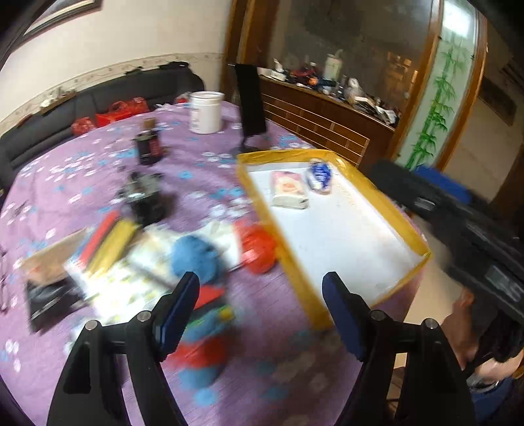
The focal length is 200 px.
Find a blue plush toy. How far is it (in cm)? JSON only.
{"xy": [193, 256], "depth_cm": 17.5}
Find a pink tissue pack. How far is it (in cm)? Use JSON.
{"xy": [290, 190], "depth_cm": 31.5}
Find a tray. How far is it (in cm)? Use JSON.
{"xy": [331, 229], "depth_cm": 30.6}
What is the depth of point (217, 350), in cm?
14.2
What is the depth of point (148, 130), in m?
0.327
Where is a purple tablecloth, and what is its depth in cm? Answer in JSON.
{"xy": [98, 163], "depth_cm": 34.1}
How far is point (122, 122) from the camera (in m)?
0.500
